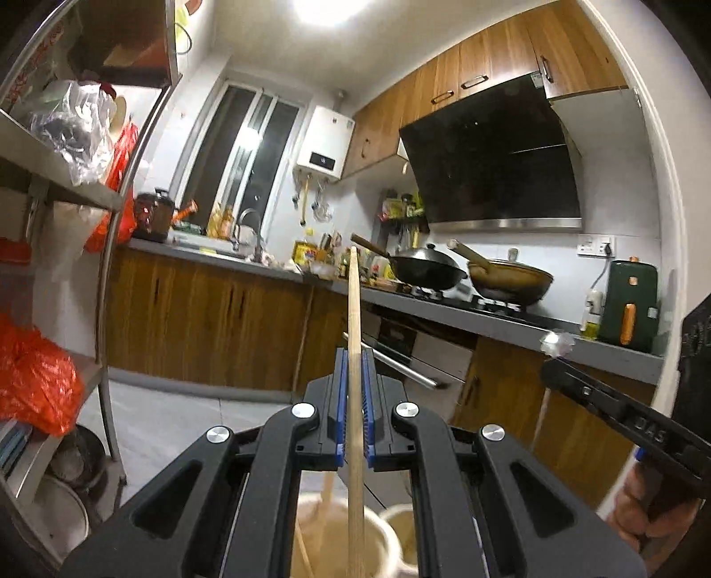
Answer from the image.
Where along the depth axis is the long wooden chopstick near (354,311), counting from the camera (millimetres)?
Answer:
Approximately 147 millimetres
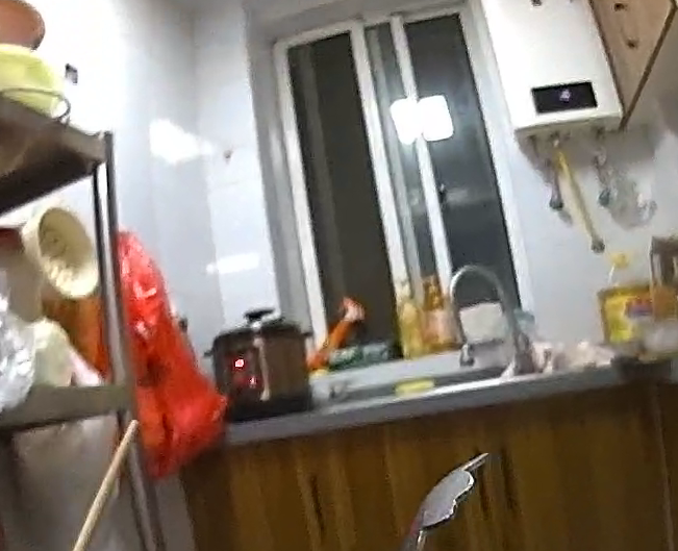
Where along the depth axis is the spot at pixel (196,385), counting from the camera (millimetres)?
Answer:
Approximately 1427 millimetres
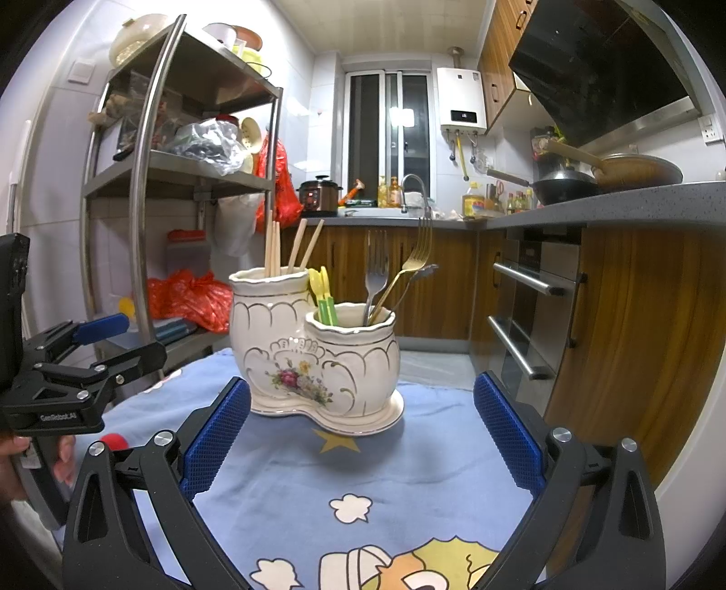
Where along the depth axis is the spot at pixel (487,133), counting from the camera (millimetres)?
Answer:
Approximately 1680 millimetres
